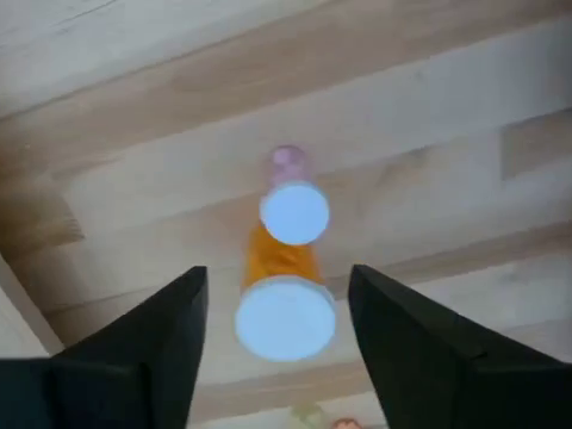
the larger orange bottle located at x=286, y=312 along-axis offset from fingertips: 1.8 inches.
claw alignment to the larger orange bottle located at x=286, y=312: Right 0.3 inches, then down 1.7 inches.
